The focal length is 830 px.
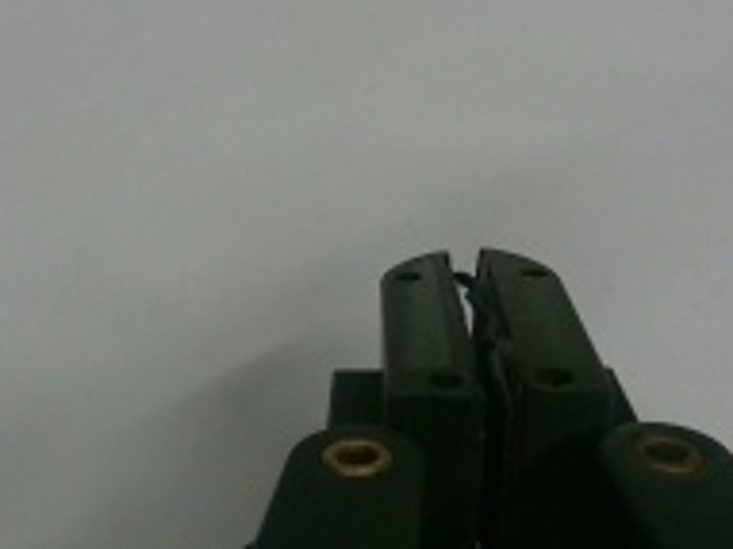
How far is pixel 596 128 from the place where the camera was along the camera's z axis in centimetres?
16.6

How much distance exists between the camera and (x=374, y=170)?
6.39 inches

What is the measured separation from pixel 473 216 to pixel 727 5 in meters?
0.079

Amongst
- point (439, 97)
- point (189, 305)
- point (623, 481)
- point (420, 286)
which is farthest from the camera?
point (439, 97)

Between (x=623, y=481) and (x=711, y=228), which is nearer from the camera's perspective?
(x=623, y=481)

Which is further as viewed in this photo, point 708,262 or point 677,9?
point 677,9

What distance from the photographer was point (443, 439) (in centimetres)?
7.8

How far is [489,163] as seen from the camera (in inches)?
6.41

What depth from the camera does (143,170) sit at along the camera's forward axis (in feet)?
0.534

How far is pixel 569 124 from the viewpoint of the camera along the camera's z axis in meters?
0.167

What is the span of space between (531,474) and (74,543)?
84 millimetres

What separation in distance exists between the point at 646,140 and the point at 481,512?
0.348ft

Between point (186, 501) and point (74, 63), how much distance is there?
0.096m

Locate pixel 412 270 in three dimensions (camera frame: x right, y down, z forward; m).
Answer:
(0.006, 0.000, 0.106)

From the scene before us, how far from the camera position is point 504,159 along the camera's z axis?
0.163 metres

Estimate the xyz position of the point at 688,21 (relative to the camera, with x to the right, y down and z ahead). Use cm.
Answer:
(7.0, -5.5, 17.9)

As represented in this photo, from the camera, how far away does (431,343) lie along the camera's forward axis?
87 mm

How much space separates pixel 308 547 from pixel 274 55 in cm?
13.2

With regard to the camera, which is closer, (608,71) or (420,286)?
(420,286)

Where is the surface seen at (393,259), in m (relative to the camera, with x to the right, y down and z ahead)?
(0.005, -0.003, 0.153)

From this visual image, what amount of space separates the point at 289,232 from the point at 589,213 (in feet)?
0.186

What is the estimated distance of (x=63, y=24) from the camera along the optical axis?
0.180 meters

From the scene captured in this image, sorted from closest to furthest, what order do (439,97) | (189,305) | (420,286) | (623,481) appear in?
(623,481) → (420,286) → (189,305) → (439,97)
